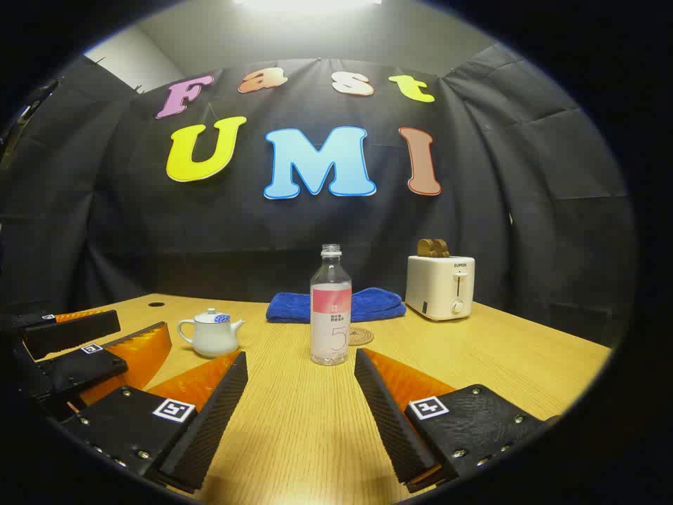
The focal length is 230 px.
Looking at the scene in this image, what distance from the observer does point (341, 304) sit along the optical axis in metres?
0.28

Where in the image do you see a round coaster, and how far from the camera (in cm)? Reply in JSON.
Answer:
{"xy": [363, 335], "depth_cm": 40.0}

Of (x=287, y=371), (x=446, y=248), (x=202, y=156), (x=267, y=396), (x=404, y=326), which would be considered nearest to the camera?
(x=267, y=396)

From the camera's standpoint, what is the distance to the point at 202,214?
0.60 meters

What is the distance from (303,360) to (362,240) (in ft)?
1.45

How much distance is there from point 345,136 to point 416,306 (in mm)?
639

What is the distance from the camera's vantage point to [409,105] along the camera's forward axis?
0.72 meters

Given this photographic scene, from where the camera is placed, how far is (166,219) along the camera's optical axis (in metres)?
0.58

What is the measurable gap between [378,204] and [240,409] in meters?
0.66

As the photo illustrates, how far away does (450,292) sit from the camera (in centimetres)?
43.9

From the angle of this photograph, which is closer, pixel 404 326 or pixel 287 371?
pixel 287 371

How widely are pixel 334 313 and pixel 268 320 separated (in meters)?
0.26

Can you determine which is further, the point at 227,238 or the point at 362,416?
the point at 227,238

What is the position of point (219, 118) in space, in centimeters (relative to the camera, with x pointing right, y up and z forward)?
(-41.3, 59.0, 61.3)

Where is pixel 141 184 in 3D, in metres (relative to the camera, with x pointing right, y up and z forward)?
(-0.709, 0.306, 0.555)

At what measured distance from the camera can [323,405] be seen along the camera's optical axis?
18.9 cm

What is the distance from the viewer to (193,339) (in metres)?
0.27

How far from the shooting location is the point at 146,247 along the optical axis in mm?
581
